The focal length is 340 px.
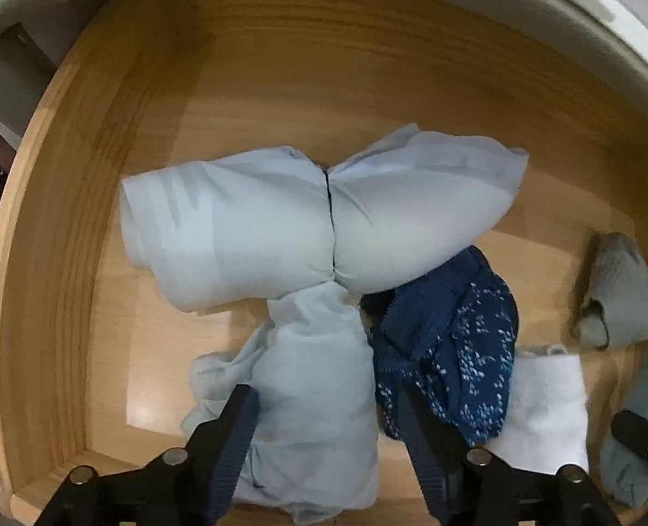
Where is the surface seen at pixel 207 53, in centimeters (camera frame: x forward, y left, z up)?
(18.0, 7.5, 14.0)

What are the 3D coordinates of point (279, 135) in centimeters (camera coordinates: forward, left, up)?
(17.5, 2.4, 7.1)

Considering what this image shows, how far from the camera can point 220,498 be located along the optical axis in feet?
0.215

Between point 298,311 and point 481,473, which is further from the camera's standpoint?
point 298,311

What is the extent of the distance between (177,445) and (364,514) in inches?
4.00

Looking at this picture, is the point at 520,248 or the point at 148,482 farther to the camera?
the point at 520,248

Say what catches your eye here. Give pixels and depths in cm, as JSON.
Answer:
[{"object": "navy patterned underwear", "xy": [462, 345], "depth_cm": 13.3}, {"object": "crumpled pale blue underwear", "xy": [315, 355], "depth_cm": 11.7}, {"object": "wooden drawer", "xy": [54, 252], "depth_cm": 11.5}]

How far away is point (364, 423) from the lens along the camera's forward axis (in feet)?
0.387

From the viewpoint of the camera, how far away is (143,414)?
14.2cm

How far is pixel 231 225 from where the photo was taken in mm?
114

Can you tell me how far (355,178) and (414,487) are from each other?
0.521 feet

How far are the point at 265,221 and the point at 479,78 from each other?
19.5 cm

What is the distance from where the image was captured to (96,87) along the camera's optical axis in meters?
0.118

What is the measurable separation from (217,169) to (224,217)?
2.0cm

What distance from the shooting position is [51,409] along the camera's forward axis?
108 millimetres

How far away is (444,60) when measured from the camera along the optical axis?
0.628 ft

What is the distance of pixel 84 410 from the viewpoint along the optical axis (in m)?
0.137

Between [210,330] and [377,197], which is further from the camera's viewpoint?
[210,330]
